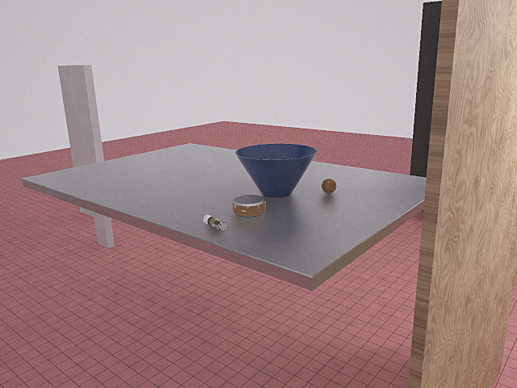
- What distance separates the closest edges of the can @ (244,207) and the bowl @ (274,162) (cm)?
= 6.2
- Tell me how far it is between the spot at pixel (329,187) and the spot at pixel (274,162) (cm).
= 19.9
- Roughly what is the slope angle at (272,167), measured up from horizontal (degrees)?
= 60
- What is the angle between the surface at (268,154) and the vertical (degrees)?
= 30
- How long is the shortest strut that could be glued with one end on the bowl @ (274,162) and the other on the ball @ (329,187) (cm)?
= 6.1
